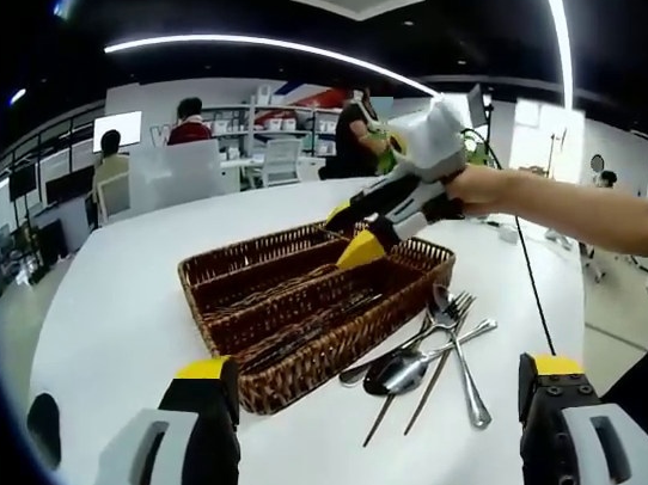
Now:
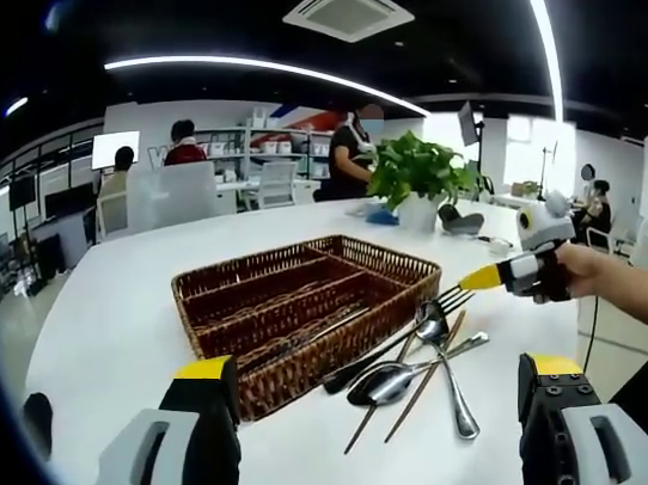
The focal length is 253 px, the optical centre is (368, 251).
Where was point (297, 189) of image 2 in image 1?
[301, 166]
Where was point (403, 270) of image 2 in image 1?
[415, 254]
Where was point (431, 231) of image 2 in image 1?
hidden
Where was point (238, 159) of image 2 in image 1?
[242, 136]
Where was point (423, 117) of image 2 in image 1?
[431, 97]
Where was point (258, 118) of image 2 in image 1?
[263, 96]
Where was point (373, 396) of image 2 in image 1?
[388, 385]
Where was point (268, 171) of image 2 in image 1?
[272, 148]
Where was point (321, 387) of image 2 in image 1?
[337, 377]
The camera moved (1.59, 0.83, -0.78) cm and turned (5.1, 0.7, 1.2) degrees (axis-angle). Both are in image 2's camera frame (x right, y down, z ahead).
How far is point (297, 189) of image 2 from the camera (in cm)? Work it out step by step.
Match in image 1: (301, 166)
Lens distortion: small
Without the rotation = (301, 166) rotated by (-5.1, -0.7, -1.2) degrees = (298, 192)
Disparity in y = 192 - 189 = 3 px, too small to triangulate
Depth ≈ 287.0 cm
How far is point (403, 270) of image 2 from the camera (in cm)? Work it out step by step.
Match in image 1: (415, 254)
Lens distortion: small
Without the rotation = (415, 254) rotated by (-5.1, -0.7, -1.2) degrees = (412, 276)
Disparity in x = 412 - 403 = 9 px, too small to triangulate
Depth ≈ 43.7 cm
